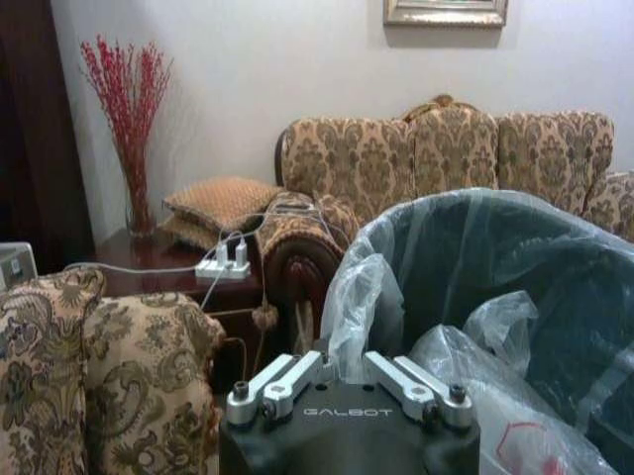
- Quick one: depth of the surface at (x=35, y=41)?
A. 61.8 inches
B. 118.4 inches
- A. 61.8 inches
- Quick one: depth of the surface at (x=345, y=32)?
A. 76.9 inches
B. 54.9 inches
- A. 76.9 inches
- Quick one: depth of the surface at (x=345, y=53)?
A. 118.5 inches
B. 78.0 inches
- B. 78.0 inches
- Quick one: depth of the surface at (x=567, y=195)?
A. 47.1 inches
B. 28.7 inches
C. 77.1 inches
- C. 77.1 inches
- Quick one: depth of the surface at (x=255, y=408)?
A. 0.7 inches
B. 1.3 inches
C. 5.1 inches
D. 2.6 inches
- C. 5.1 inches
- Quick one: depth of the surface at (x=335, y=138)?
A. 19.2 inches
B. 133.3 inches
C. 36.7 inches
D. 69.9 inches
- D. 69.9 inches
